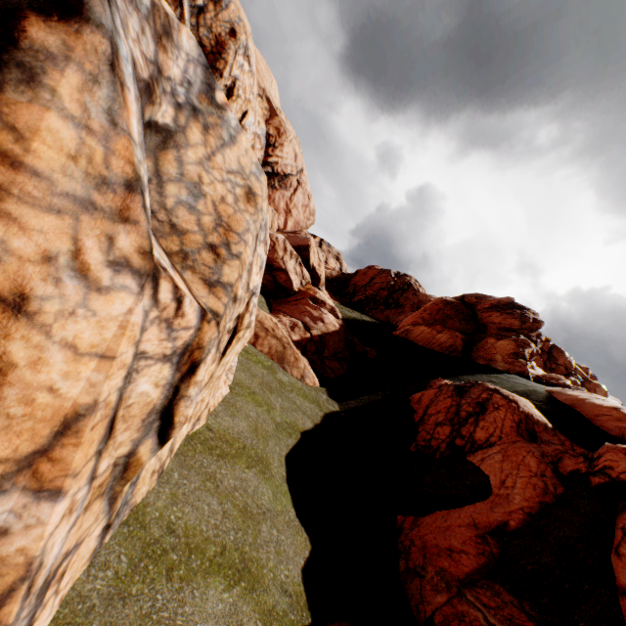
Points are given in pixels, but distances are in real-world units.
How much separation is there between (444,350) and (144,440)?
90.5ft

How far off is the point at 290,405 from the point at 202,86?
11.8 m

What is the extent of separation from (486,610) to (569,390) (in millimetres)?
13740

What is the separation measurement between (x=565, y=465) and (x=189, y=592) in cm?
1267

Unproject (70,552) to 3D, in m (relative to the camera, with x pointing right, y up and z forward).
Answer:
(-3.20, -3.16, 4.14)

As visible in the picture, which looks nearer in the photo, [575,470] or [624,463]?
[624,463]

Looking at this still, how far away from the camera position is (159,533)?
19.9ft

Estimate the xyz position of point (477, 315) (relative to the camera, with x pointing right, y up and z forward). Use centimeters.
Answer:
(1557, -23, 2958)

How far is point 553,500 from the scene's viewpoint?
33.7 feet

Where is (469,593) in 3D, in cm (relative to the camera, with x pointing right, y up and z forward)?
(429, -766, 855)

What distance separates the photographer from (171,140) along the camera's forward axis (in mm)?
5258

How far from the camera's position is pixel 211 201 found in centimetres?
584

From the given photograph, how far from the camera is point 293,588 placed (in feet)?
23.8

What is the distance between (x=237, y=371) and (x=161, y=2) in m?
10.8

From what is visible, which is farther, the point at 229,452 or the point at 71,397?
the point at 229,452

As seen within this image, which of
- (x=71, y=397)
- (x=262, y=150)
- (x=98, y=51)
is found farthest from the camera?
(x=262, y=150)

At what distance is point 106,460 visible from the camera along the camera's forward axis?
4352 mm

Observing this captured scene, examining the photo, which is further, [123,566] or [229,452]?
[229,452]

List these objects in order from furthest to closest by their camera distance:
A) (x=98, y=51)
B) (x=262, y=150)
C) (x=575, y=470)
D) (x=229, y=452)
(x=262, y=150), (x=575, y=470), (x=229, y=452), (x=98, y=51)

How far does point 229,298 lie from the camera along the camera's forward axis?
19.6ft

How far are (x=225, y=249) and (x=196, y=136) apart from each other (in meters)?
2.06

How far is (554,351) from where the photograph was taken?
60.6 m

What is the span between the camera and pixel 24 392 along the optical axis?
122 inches
